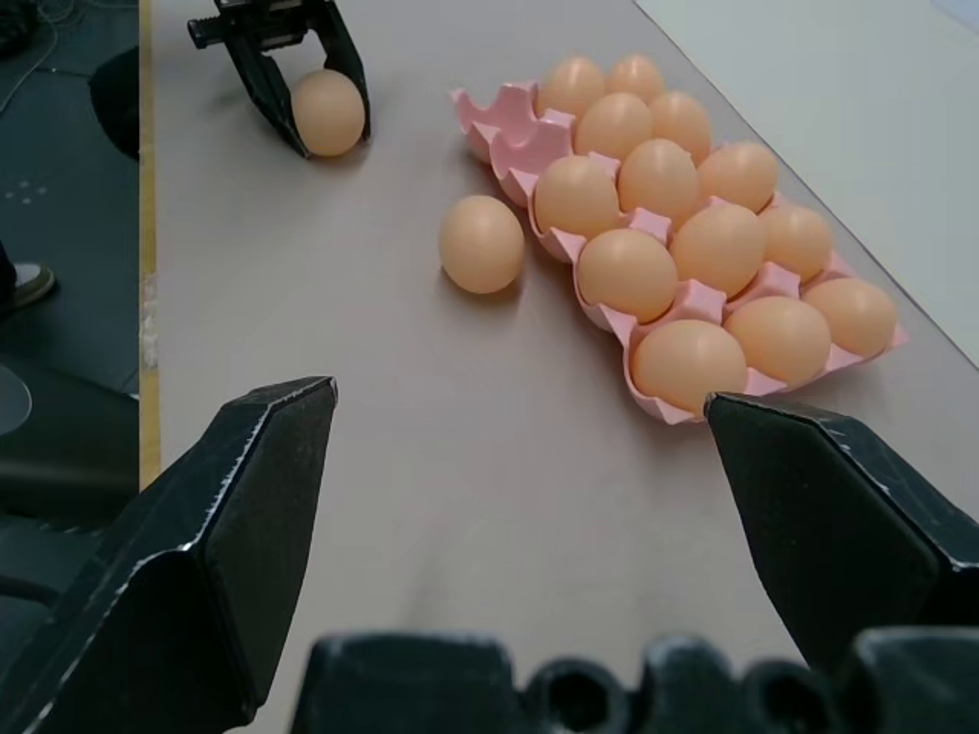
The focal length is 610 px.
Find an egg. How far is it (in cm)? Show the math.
Pixel: (689, 360)
Opposite edges: (640, 344), (745, 385)
Size in pixels = √((745 − 640)² + (385 − 344)²) = 113 px
Actual size ≈ 4.1 cm
Depth = focal length × actual size ÷ size in pixels = 610 × 4.1 ÷ 113 = 22.1 cm
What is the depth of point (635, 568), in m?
0.200
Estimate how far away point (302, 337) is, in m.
0.247
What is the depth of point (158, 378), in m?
0.229
